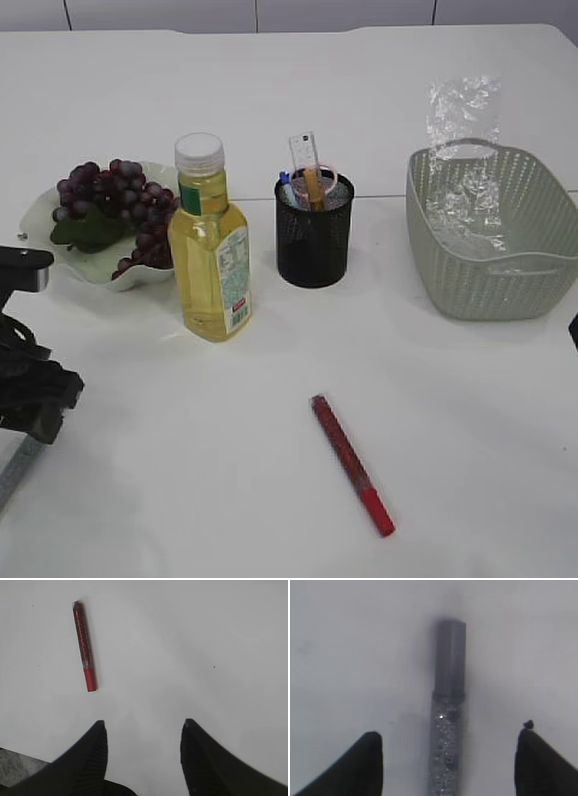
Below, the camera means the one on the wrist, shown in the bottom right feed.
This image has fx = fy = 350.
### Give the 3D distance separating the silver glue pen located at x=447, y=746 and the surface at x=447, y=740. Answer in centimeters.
0.3 cm.

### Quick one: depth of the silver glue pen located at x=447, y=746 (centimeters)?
14.1 cm.

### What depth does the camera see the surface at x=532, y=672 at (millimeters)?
144 mm.

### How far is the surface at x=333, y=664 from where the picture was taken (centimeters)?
14.4 cm.

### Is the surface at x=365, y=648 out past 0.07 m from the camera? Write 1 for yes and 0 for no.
1

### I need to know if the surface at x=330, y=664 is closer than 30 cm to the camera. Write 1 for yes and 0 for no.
1

